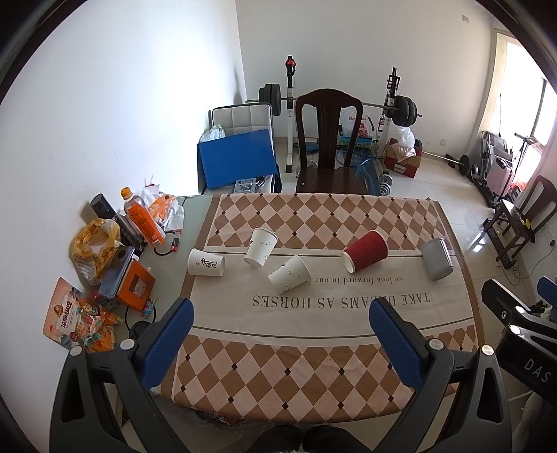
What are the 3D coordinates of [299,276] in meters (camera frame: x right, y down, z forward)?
(0.046, 0.094, 0.499)

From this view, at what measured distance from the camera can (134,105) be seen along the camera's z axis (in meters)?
0.521

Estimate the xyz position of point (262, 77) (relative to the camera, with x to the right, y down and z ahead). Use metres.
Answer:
(-0.180, -1.654, 1.775)

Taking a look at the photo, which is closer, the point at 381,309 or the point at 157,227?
the point at 381,309

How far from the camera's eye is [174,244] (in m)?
0.627

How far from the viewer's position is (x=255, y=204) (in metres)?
0.718

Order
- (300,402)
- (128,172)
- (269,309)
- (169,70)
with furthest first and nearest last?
(169,70), (128,172), (269,309), (300,402)

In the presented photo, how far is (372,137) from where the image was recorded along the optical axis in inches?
71.81

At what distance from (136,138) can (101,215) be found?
1.093ft

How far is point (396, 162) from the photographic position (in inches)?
75.10

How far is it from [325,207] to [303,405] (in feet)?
1.904

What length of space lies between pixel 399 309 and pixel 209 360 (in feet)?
1.586

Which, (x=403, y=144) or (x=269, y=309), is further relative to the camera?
(x=403, y=144)

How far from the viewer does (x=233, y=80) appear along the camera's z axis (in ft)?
4.916

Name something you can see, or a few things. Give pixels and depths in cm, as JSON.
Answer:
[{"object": "checked cloth", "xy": [313, 355], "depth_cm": 42.0}, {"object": "orange drink bottle", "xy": [141, 216], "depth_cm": 51.5}, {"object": "orange box", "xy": [134, 286], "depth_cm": 45.9}, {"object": "red ribbed cup", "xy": [366, 251], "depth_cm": 50.3}, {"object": "yellow bag", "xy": [96, 244], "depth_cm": 41.6}, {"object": "grey cup", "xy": [436, 258], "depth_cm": 47.7}]

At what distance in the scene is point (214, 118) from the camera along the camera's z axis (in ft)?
3.978

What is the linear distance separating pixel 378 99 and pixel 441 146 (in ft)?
3.708

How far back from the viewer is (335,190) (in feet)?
4.121
